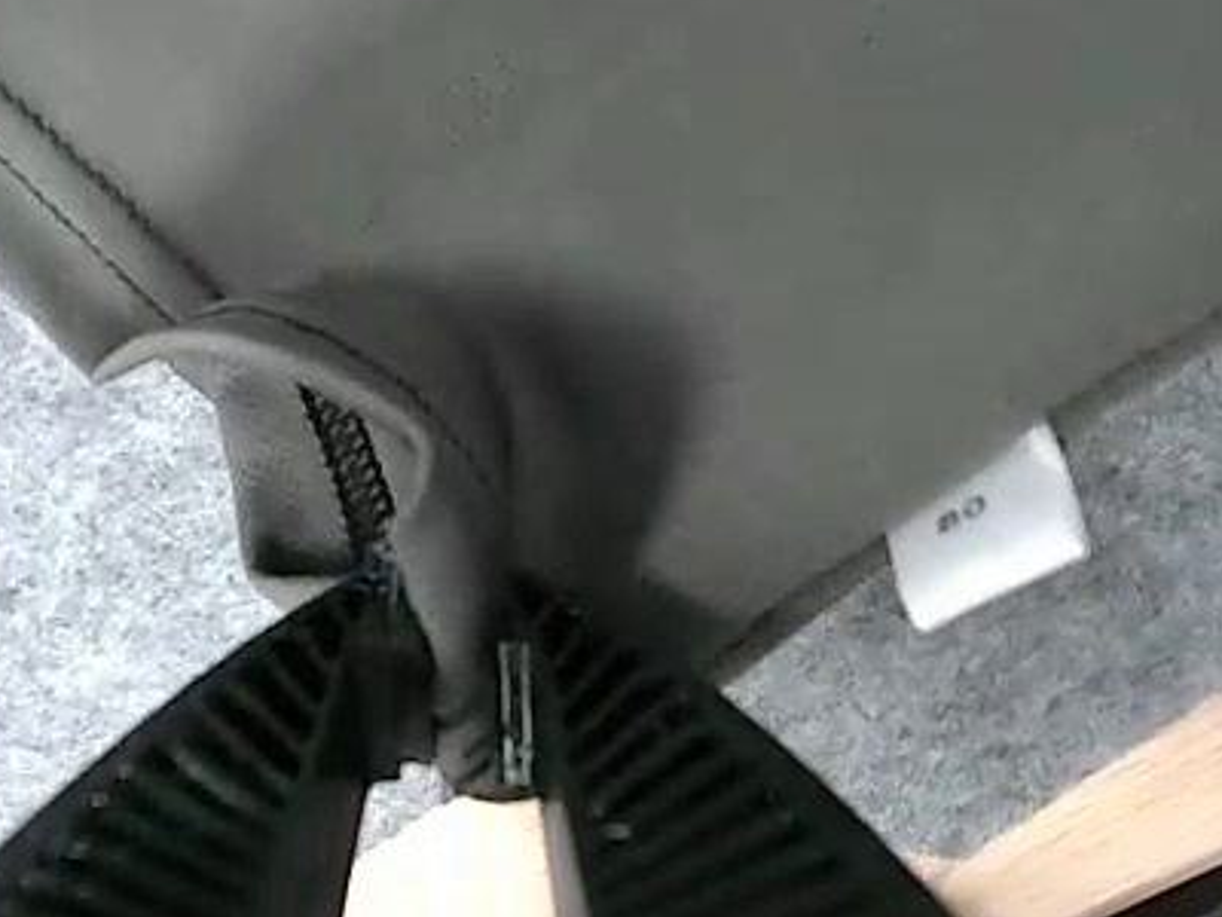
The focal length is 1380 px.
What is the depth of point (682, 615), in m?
0.184
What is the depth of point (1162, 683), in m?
0.210
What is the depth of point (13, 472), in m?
0.197
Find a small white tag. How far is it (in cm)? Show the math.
Location: (982, 533)
Opposite edges: (961, 483), (1012, 590)
Span in the image = sqrt((1012 - 961)^2 + (590 - 483)^2) = 119 px
Actual span: about 1.6 cm
Depth = focal length * actual span / span in the image = 1380 * 1.6 / 119 = 18.6 cm
